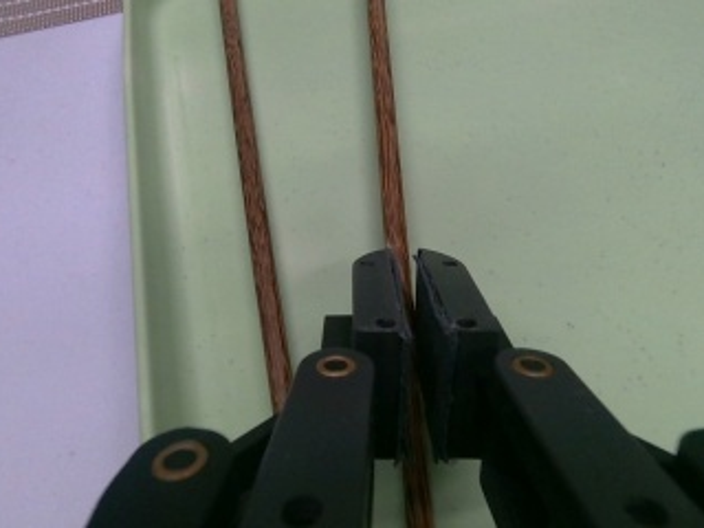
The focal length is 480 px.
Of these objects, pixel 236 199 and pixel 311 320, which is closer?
pixel 311 320

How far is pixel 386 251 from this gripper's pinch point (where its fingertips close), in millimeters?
16

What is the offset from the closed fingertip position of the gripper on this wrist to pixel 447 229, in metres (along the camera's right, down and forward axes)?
(0.016, -0.017, 0.017)

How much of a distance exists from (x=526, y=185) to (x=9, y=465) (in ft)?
0.481

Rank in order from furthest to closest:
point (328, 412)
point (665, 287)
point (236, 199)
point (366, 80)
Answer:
point (366, 80), point (236, 199), point (665, 287), point (328, 412)

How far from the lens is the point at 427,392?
3.34 inches

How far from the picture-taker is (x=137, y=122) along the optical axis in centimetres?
14.6

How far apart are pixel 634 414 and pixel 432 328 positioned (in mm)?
56

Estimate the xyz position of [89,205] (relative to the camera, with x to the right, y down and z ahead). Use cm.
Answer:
(-8.1, -1.8, 14.6)

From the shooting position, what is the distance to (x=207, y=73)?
0.171 meters

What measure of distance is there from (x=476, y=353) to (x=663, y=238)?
0.082 m

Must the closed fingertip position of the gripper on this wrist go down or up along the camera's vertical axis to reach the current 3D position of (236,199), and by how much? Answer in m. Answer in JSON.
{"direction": "up", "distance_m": 0.027}

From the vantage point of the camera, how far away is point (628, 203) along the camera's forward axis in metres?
0.130

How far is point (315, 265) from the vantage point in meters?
0.128

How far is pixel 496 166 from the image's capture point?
140mm

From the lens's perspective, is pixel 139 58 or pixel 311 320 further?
pixel 139 58

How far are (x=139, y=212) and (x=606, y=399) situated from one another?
12.4 cm

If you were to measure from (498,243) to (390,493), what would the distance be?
0.230 feet

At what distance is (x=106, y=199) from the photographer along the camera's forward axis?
0.147 metres

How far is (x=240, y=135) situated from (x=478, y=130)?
7.5cm

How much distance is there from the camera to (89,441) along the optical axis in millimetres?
109

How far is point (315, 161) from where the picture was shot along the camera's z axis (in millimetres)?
146

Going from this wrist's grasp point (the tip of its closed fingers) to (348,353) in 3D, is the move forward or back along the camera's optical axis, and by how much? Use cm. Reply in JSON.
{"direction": "back", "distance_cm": 4.1}

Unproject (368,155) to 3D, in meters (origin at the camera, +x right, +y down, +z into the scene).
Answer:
(0.005, -0.033, 0.146)

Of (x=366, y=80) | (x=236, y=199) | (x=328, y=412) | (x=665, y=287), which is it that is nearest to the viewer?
(x=328, y=412)

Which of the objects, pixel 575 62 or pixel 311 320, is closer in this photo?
pixel 311 320

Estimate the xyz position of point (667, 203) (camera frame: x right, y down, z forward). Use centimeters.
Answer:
(8.6, -1.7, 12.9)
